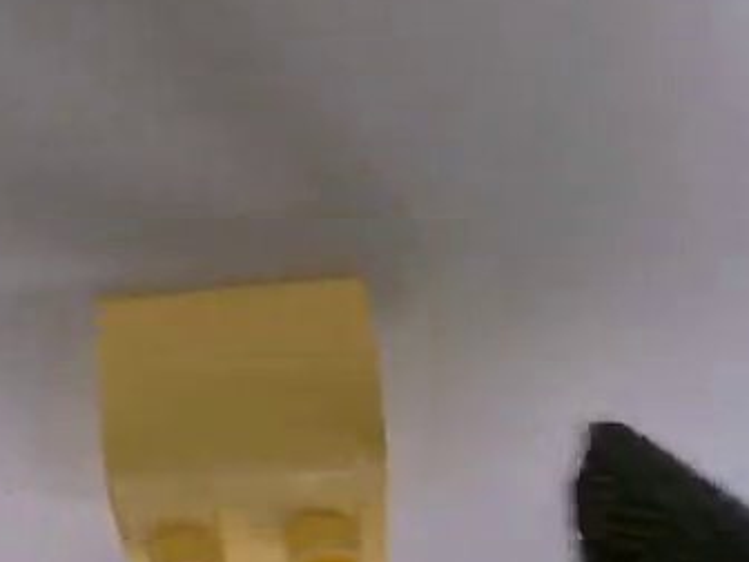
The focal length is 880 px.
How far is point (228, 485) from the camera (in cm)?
9.2
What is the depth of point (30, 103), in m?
0.089
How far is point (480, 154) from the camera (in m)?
0.096
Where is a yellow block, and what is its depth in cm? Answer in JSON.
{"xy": [241, 395], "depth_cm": 9.5}
